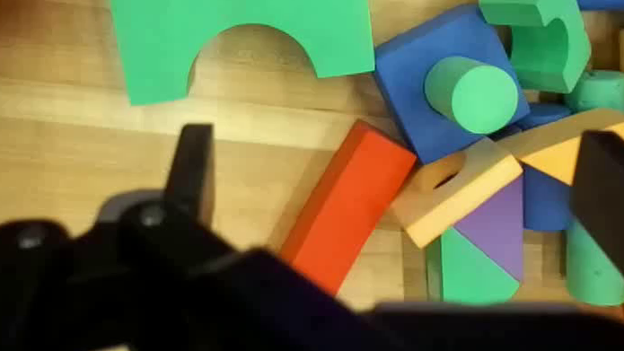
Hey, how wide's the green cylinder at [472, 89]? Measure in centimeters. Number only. 3.6
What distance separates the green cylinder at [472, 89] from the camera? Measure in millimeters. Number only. 358
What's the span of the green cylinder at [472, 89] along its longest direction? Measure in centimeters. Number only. 5.6
